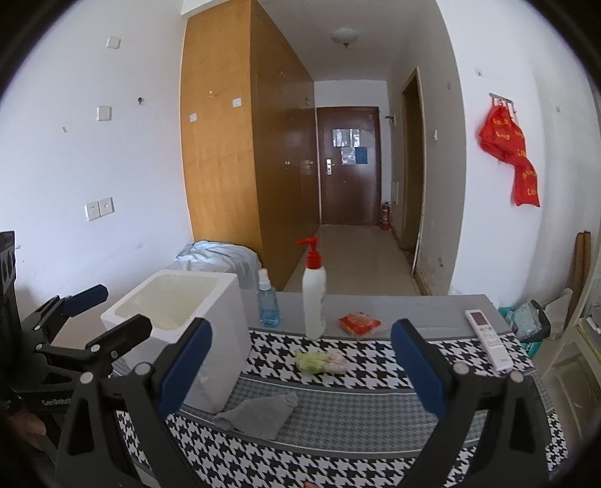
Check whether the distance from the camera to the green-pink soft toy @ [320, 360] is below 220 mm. no
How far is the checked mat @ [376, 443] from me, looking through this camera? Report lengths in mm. Close to 218 mm.
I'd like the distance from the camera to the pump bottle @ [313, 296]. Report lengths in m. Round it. That's 0.40 m.
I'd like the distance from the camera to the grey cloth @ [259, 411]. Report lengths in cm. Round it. 27 cm or so.
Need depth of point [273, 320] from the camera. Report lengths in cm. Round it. 48 cm.
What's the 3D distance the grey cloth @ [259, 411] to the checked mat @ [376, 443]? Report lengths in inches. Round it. Estimated: 7 in.
